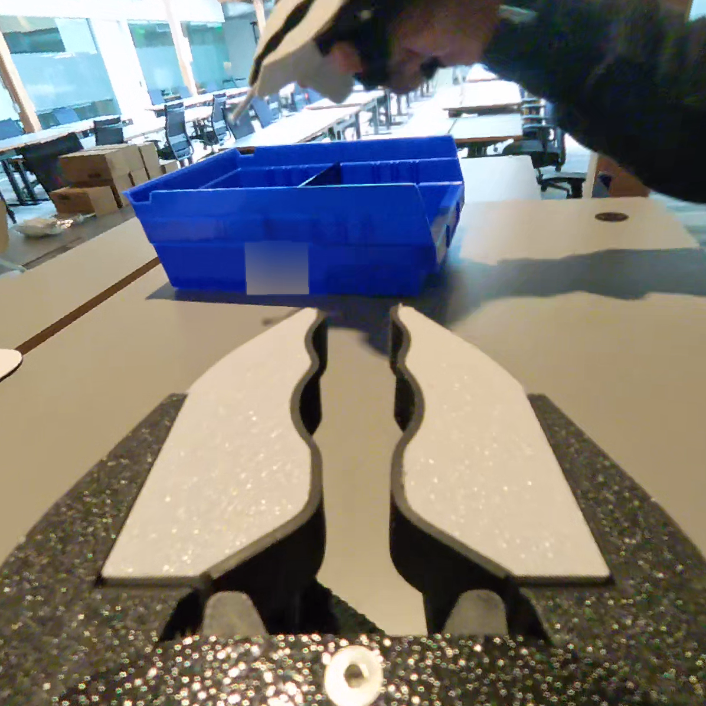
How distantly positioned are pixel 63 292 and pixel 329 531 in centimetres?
46.0

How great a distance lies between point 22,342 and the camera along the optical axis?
17.25 inches

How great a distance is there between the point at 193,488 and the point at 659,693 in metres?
0.07

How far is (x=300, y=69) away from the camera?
330 millimetres

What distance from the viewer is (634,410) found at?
0.28m

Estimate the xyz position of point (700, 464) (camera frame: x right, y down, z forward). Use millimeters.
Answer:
(178, 58, 239)

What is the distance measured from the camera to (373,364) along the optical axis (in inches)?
13.63

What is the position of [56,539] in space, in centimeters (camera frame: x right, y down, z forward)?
(-4.2, 2.7, 6.8)

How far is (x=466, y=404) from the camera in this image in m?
0.09

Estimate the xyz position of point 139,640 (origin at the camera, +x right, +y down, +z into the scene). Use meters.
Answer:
(-0.025, 0.034, 0.056)

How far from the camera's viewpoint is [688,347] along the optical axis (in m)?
0.32

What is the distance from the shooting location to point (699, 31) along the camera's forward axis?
1.039 ft

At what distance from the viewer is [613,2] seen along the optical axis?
1.048ft

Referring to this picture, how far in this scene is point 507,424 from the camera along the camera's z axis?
0.293ft

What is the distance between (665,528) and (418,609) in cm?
14.8
